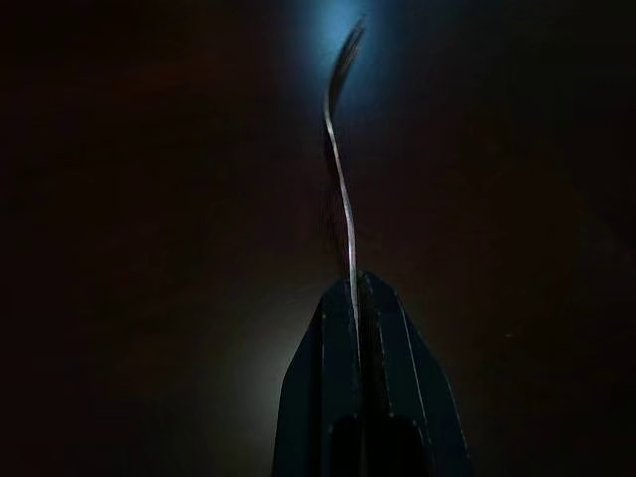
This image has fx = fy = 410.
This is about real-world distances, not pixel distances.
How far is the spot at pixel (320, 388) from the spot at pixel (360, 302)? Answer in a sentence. The segment joining the spot at pixel (320, 388) and the spot at pixel (360, 302) has a length of 30 millimetres.
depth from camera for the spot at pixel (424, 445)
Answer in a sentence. The camera sees the spot at pixel (424, 445) at a depth of 63 millimetres.
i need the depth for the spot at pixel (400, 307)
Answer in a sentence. The distance from the camera to the spot at pixel (400, 307) comes out to 87 millimetres.
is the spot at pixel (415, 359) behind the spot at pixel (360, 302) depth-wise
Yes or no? No.
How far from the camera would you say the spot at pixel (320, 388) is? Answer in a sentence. The spot at pixel (320, 388) has a depth from the camera of 68 millimetres.
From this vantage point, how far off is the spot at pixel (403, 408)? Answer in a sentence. From the lens, the spot at pixel (403, 408) is about 67 millimetres away.
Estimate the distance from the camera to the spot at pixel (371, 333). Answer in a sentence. The distance from the camera to the spot at pixel (371, 333) is 82 millimetres.
